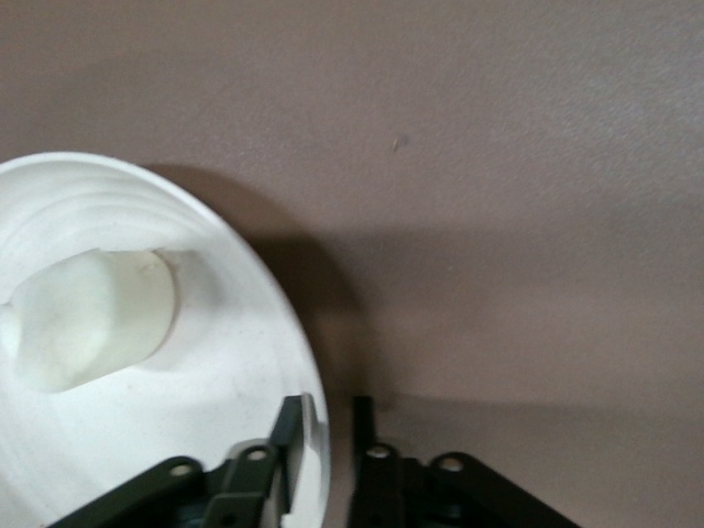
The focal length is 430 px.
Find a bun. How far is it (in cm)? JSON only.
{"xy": [94, 319], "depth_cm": 13.2}
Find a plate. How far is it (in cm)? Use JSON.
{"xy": [197, 407], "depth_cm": 17.2}
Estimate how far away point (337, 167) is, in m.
0.151
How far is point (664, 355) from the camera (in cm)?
13.5
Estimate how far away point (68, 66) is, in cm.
17.2
